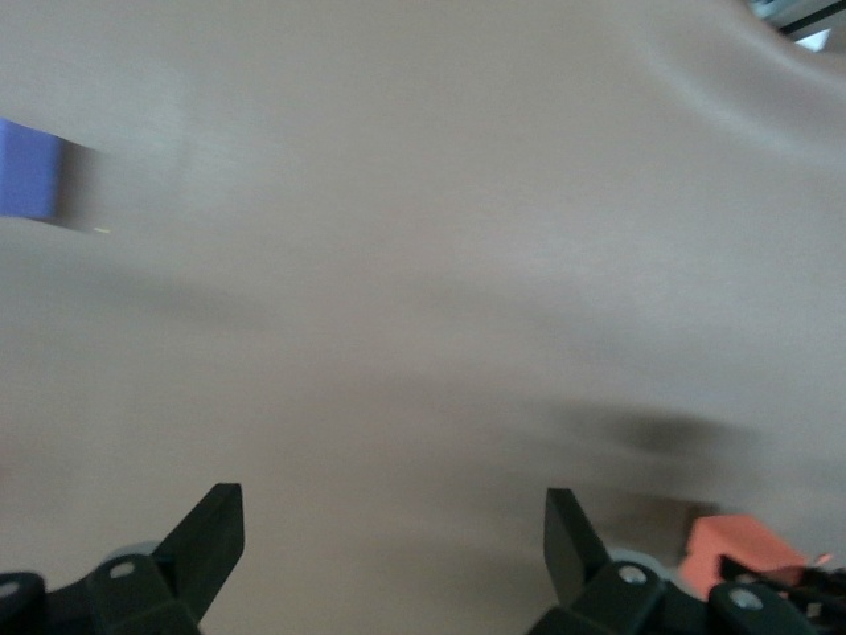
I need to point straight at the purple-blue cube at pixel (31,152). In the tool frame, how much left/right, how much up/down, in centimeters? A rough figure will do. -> Shift 25 cm left and 16 cm up.
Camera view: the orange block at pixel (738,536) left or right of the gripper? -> Confirmed: right.
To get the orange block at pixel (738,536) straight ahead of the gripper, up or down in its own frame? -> It's down in the gripper's frame.
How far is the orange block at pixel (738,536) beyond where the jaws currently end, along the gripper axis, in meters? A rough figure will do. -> It's 0.26 m.
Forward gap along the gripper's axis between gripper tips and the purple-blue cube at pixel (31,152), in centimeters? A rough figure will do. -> 18 cm ahead.
